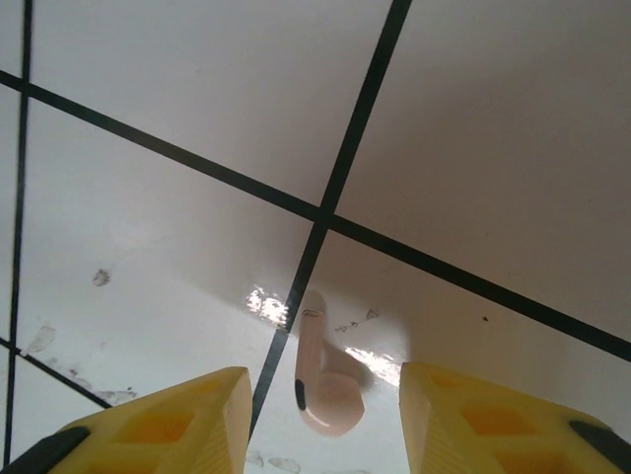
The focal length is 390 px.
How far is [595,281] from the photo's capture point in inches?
3.16

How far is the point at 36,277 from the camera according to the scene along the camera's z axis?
13.6cm

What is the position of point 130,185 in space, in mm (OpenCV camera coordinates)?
(-54, -16, 112)

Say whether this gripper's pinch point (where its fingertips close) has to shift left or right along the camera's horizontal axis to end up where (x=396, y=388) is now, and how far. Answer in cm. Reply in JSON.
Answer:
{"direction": "right", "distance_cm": 1.9}

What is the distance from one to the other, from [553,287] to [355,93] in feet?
0.20

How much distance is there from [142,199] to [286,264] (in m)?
0.05

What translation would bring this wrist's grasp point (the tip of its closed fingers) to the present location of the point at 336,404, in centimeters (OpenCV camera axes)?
(0.3, 0.8, 0.8)

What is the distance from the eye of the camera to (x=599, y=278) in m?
0.08

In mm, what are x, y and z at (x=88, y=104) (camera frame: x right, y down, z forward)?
(-65, -39, 110)

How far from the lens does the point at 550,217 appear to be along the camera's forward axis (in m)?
0.08

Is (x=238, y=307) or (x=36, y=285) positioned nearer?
(x=238, y=307)

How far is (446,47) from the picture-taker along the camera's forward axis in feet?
0.26

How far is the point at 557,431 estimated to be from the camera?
0.06 metres

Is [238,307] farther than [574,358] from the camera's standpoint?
Yes

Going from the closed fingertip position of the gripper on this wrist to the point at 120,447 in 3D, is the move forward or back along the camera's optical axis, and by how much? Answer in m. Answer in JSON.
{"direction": "back", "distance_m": 0.035}

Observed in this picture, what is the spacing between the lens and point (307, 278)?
102 millimetres

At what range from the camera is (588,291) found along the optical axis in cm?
8.1

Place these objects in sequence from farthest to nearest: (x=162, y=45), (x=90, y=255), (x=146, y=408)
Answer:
(x=90, y=255)
(x=162, y=45)
(x=146, y=408)

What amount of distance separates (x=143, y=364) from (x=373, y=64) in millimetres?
116

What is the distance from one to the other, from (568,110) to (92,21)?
0.12 m

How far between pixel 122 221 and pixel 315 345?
68mm

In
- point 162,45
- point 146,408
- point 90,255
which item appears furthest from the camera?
point 90,255

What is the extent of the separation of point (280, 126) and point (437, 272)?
51 mm

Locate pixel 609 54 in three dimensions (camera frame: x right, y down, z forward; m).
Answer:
(0.053, -0.034, 0.070)

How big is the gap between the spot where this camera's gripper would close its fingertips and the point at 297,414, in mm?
28

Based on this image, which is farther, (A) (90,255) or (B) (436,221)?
(A) (90,255)

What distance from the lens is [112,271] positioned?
0.406ft
